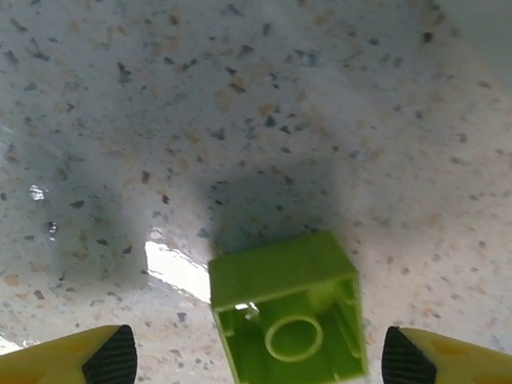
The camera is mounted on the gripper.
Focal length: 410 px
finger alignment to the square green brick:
right: 0.6 centimetres and up: 1.1 centimetres
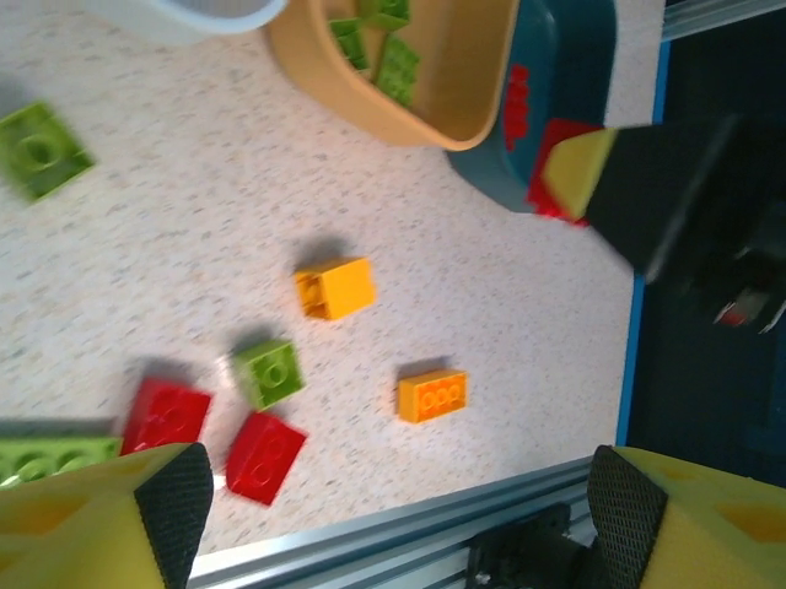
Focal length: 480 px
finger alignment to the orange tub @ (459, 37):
right: 4.4 centimetres and up: 8.3 centimetres
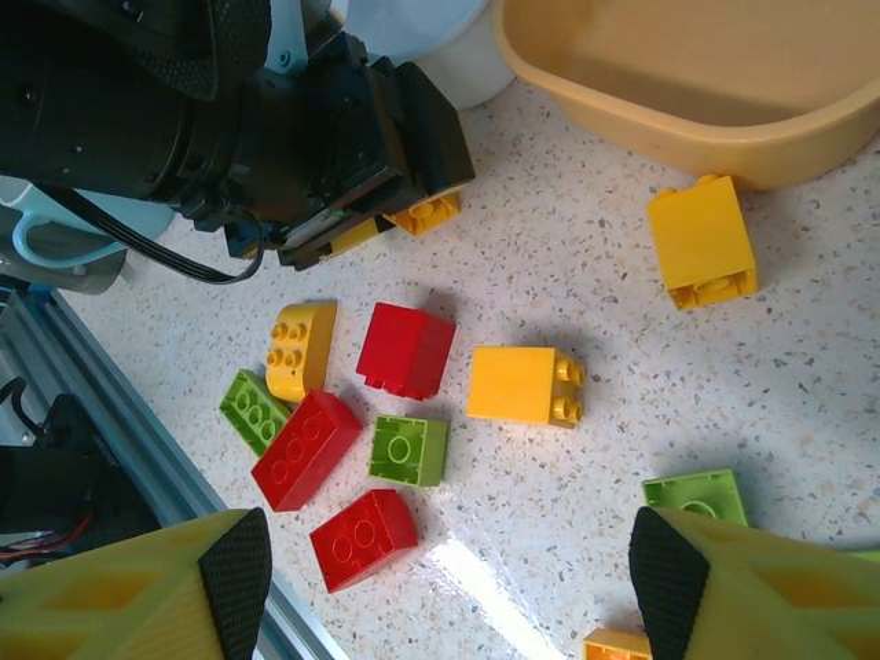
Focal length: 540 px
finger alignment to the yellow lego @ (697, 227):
right: 9.4 centimetres and up: 1.9 centimetres
